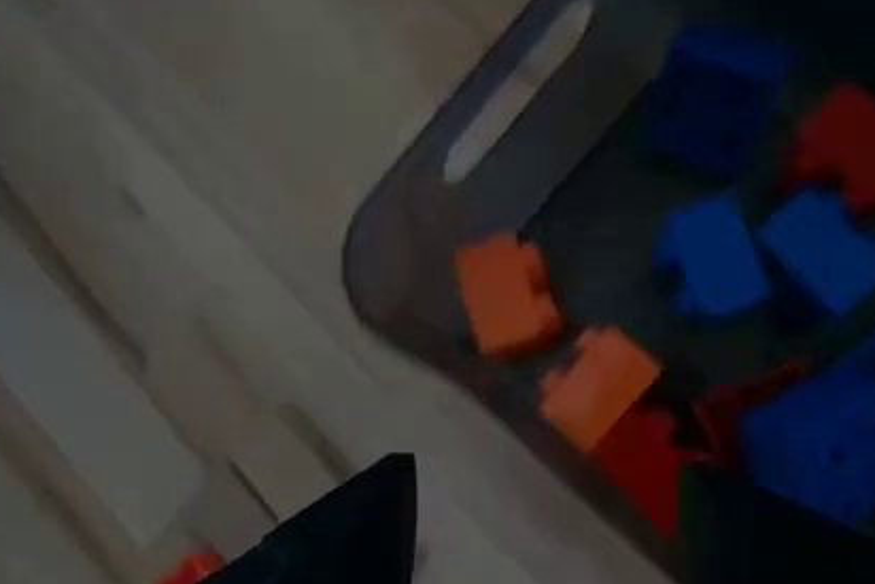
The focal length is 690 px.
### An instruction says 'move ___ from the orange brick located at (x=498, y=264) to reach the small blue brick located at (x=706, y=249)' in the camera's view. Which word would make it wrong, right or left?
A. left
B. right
A

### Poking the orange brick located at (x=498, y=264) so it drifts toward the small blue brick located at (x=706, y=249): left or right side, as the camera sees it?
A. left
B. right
A

